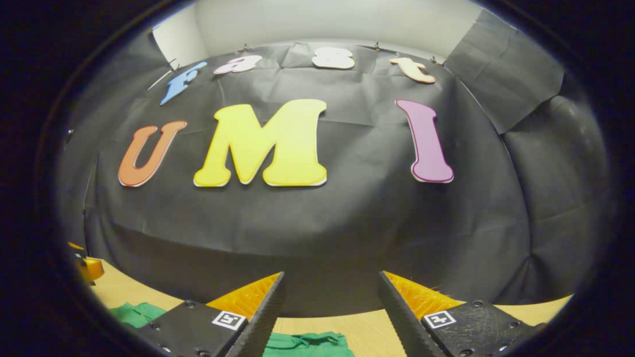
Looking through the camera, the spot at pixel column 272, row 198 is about 0.386 meters away.
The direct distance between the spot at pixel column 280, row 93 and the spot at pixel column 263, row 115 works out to 0.128 meters.
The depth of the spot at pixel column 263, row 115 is 0.504 meters.
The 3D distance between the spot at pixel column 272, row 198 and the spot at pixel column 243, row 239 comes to 0.118 meters.
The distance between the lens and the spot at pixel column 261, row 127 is 0.479 meters.
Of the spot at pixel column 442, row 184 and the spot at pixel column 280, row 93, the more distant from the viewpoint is the spot at pixel column 280, row 93.
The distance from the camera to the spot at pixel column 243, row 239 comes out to 0.341 meters.
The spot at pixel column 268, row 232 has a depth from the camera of 0.351 meters.
